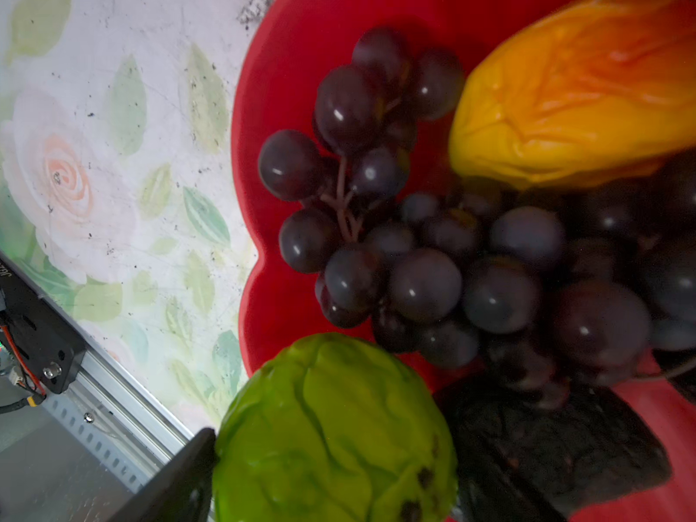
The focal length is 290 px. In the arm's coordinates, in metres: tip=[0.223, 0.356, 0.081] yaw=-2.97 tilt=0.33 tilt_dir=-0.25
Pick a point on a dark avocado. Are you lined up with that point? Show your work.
Dark avocado: pixel (550, 451)
Spot straight below the gripper: (376, 333)
Gap right in the image ~ 0.062 m
Gap up in the image ~ 0.001 m
Image right, in the arm's axes = (cos(yaw), sin(yaw)) = (cos(-2.97), sin(-2.97)) = (-0.985, -0.171)
Image up, in the arm's axes = (-sin(yaw), cos(yaw)) = (0.171, -0.985)
Move = gap right * image right + gap up * image up = 0.062 * (-0.985, -0.171) + 0.001 * (0.171, -0.985) = (-0.061, -0.012) m
Target = tip + move = (0.223, 0.356) + (-0.061, -0.012) = (0.162, 0.344) m
Distance to move = sqrt((-0.061)**2 + (-0.012)**2) = 0.062 m
Lined up (within 0.02 m)? 0.062 >= 0.02, so no
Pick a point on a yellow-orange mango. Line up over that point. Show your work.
Yellow-orange mango: pixel (583, 100)
Spot straight below the gripper: (376, 333)
Gap right in the image ~ 0.051 m
Gap up in the image ~ 0.092 m
Image right, in the arm's axes = (cos(yaw), sin(yaw)) = (cos(-2.97), sin(-2.97)) = (-0.985, -0.171)
Image up, in the arm's axes = (-sin(yaw), cos(yaw)) = (0.171, -0.985)
Move = gap right * image right + gap up * image up = 0.051 * (-0.985, -0.171) + 0.092 * (0.171, -0.985) = (-0.035, -0.099) m
Target = tip + move = (0.223, 0.356) + (-0.035, -0.099) = (0.188, 0.257) m
Distance to move = sqrt((-0.035)**2 + (-0.099)**2) = 0.105 m
Lined up before the move (within 0.02 m)? 0.105 >= 0.02, so no
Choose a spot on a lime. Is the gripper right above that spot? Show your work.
Lime: pixel (334, 429)
Spot straight below the gripper: (376, 333)
Gap right in the image ~ 0.005 m (as if seen from straight overhead; perspective puts the point's pixel left of the landing spot)
Gap up in the image ~ 0.025 m (as if seen from straight overhead; perspective puts the point's pixel below the landing spot)
Image right, in the arm's axes = (cos(yaw), sin(yaw)) = (cos(-2.97), sin(-2.97)) = (-0.985, -0.171)
Image up, in the arm's axes = (-sin(yaw), cos(yaw)) = (0.171, -0.985)
Move = gap right * image right + gap up * image up = 0.005 * (-0.985, -0.171) + 0.025 * (0.171, -0.985) = (-0.001, -0.025) m
Target = tip + move = (0.223, 0.356) + (-0.001, -0.025) = (0.222, 0.331) m
Distance to move = sqrt((-0.001)**2 + (-0.025)**2) = 0.025 m
Lined up (within 0.02 m)? 0.025 >= 0.02, so no
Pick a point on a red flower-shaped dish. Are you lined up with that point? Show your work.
Red flower-shaped dish: pixel (283, 80)
Spot straight below the gripper: (376, 333)
Gap right in the image ~ -0.022 m
Gap up in the image ~ 0.100 m
Image right, in the arm's axes = (cos(yaw), sin(yaw)) = (cos(-2.97), sin(-2.97)) = (-0.985, -0.171)
Image up, in the arm's axes = (-sin(yaw), cos(yaw)) = (0.171, -0.985)
Move = gap right * image right + gap up * image up = -0.022 * (-0.985, -0.171) + 0.100 * (0.171, -0.985) = (0.039, -0.095) m
Target = tip + move = (0.223, 0.356) + (0.039, -0.095) = (0.262, 0.261) m
Distance to move = sqrt(0.039**2 + (-0.095)**2) = 0.103 m
Lined up (within 0.02 m)? 0.103 >= 0.02, so no
